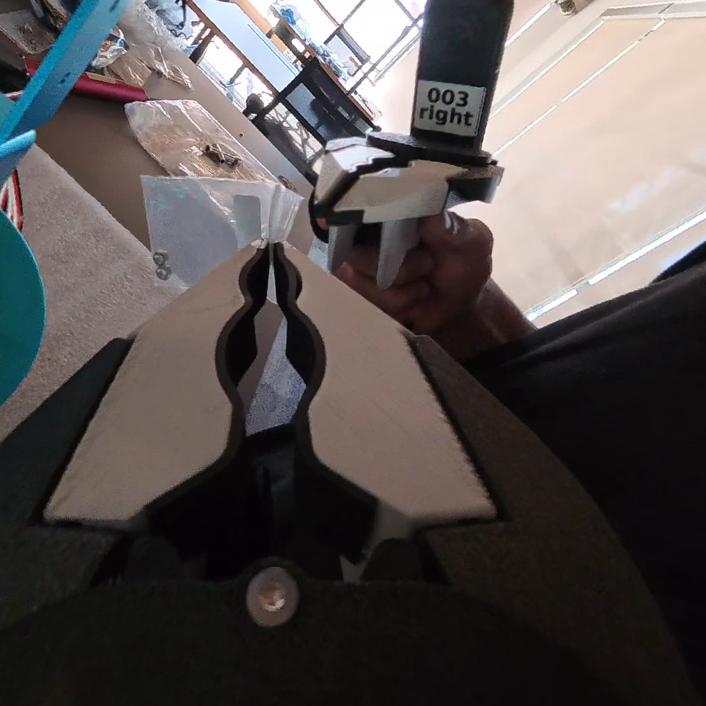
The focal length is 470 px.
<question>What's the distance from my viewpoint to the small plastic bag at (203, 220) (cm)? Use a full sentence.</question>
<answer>The distance from the camera to the small plastic bag at (203, 220) is 14.2cm.</answer>
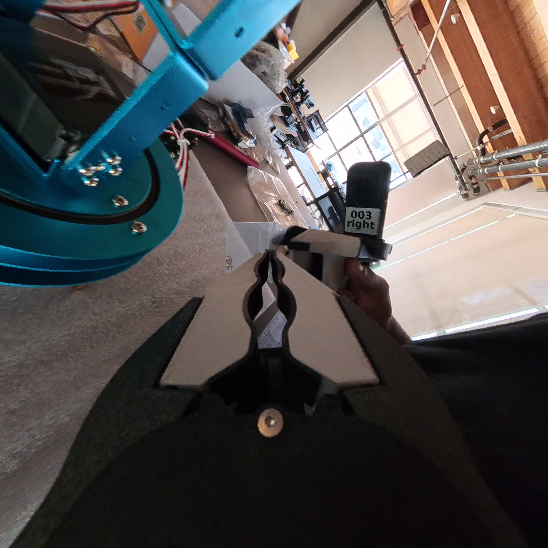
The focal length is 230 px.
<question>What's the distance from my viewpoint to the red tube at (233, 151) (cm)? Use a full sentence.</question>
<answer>The distance from the camera to the red tube at (233, 151) is 38.0cm.</answer>
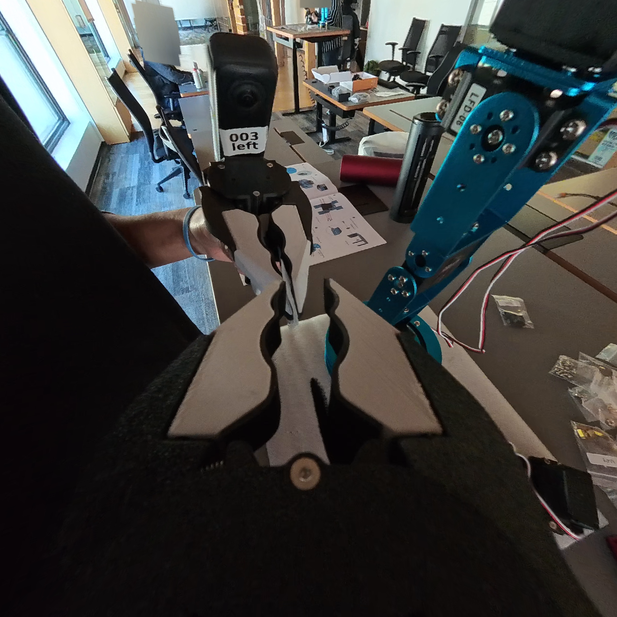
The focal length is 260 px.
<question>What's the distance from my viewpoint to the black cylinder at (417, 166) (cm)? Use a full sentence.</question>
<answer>The distance from the camera to the black cylinder at (417, 166) is 46.2cm.</answer>
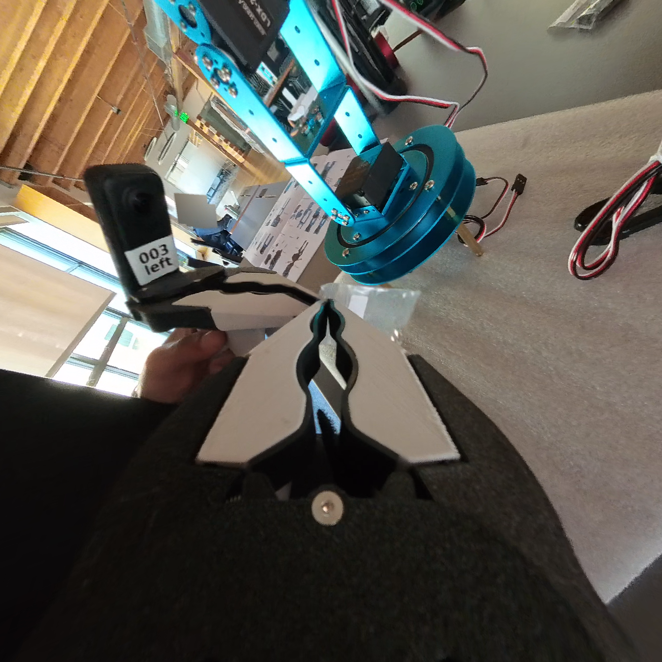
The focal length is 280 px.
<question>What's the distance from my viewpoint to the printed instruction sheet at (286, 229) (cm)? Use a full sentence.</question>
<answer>The distance from the camera to the printed instruction sheet at (286, 229) is 58.4cm.</answer>
